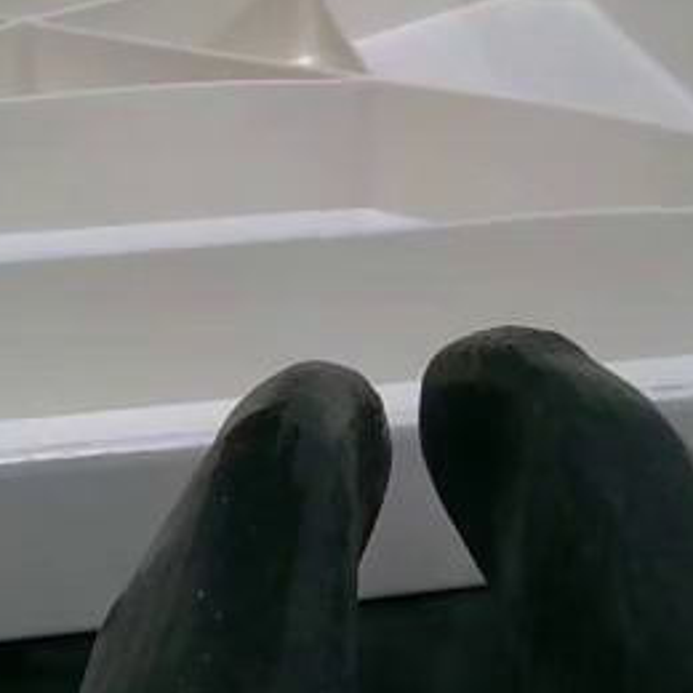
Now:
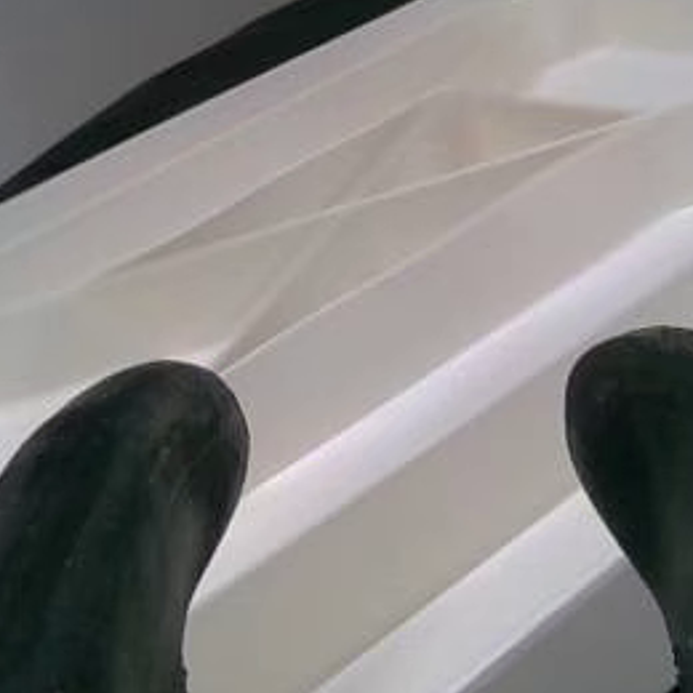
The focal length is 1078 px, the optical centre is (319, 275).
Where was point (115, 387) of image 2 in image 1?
on the gripper
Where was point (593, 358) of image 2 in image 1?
on the gripper
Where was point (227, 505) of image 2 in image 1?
on the gripper
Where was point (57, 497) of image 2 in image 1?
on the gripper
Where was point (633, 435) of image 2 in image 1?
on the gripper
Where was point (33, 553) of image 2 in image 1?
on the gripper
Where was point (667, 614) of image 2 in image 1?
on the gripper
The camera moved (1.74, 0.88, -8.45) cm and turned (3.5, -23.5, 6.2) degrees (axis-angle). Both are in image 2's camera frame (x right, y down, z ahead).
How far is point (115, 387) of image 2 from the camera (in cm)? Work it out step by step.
Same point in image 1: it moves with the camera, so can't triangulate
Depth by eye ≈ 9.2 cm
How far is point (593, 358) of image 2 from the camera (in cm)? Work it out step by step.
Same point in image 1: it moves with the camera, so can't triangulate
Depth by eye ≈ 10.2 cm
